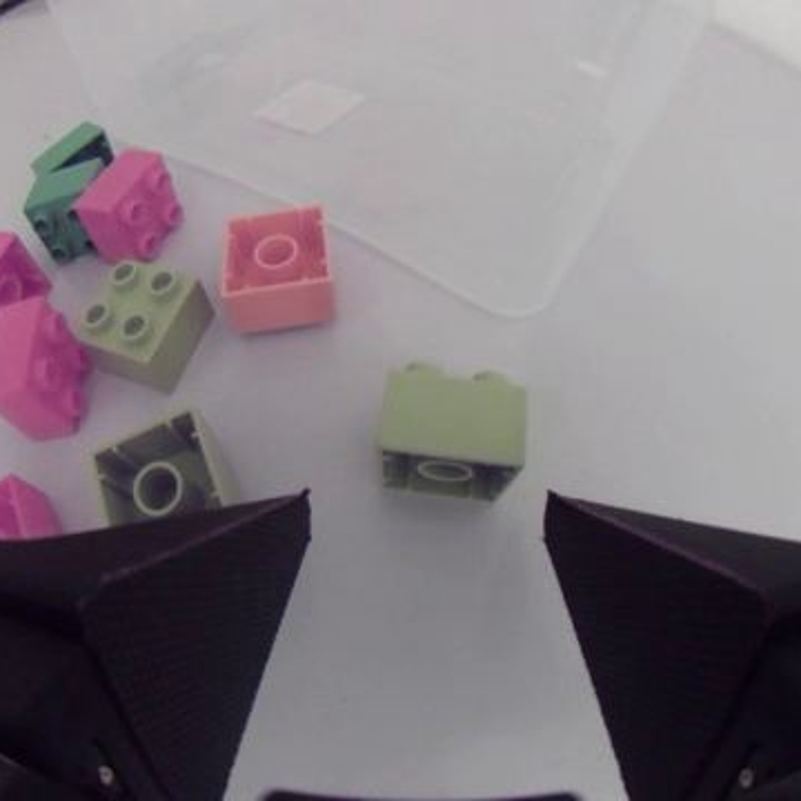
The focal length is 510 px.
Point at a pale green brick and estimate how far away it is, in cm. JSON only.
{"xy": [455, 428], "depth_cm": 10.6}
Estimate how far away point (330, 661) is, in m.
0.107
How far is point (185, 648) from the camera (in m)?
0.057
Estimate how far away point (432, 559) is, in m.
0.122
